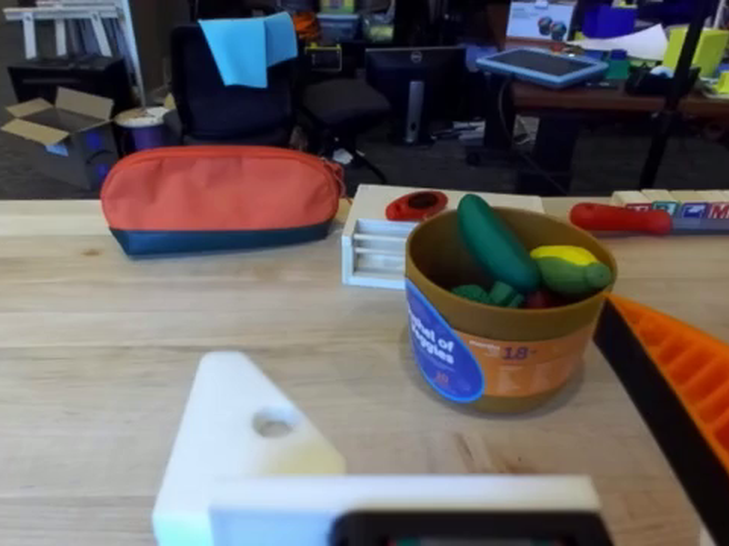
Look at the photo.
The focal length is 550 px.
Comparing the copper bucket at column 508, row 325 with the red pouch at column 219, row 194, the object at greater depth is the red pouch.
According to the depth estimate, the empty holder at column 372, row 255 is 52 centimeters from the camera.
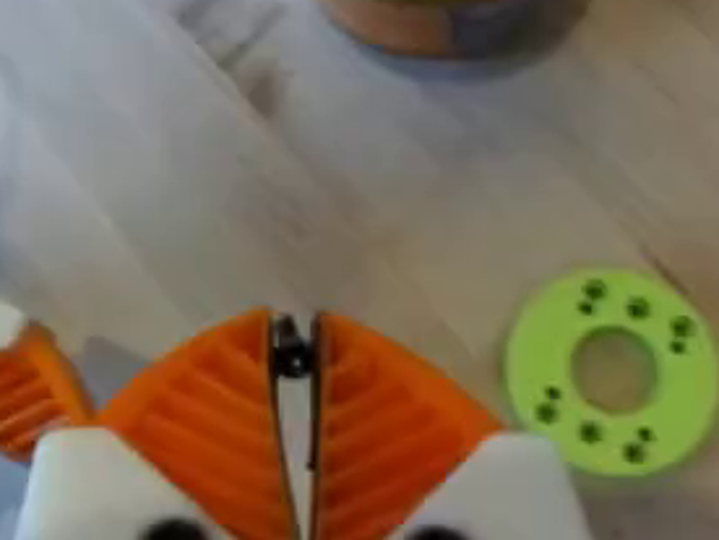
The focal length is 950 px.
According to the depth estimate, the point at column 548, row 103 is 46 centimeters from the camera.
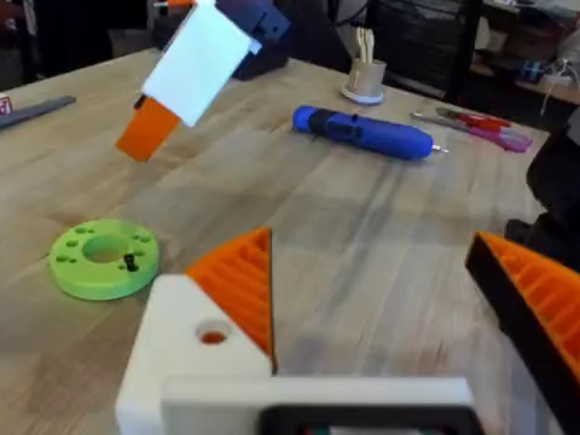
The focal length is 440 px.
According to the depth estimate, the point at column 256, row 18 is 25 centimeters from the camera.
